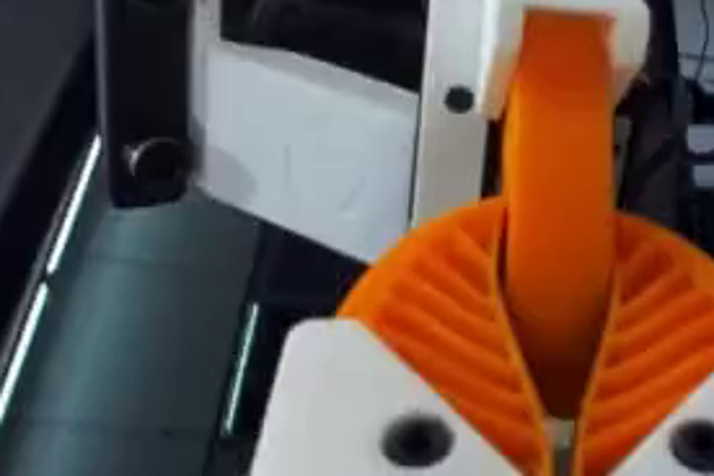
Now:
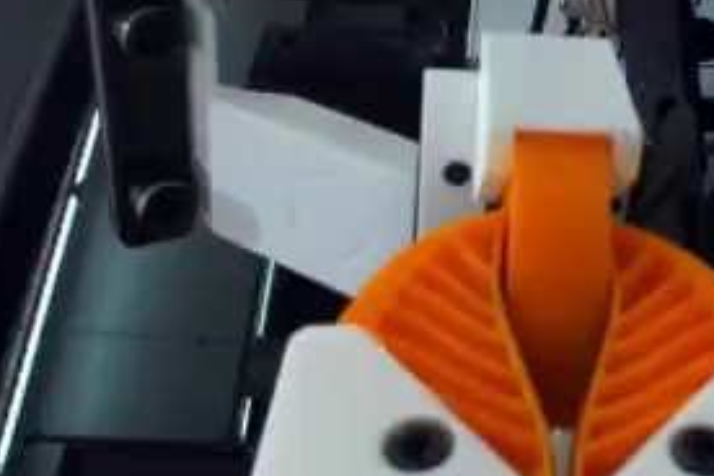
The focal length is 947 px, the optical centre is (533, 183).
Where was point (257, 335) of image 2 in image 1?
[224, 432]
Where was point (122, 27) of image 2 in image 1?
out of view
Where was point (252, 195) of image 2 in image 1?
[248, 150]
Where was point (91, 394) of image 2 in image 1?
out of view
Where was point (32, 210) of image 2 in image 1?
[2, 289]
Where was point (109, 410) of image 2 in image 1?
out of view
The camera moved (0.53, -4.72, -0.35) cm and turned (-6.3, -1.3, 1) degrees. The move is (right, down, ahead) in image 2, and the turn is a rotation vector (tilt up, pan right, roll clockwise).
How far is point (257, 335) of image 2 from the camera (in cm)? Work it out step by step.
In image 1: (224, 432)
Lens distortion: small
Without the rotation = (224, 432) rotated by (6.3, 1.3, -1) degrees = (258, 327)
Disparity in y = 327 − 335 = -8 px, too small to triangulate
Depth by eye ≈ 312.0 cm
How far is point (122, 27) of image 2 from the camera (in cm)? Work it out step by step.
In image 1: out of view, so can't triangulate
Depth by eye ≈ 30.2 cm
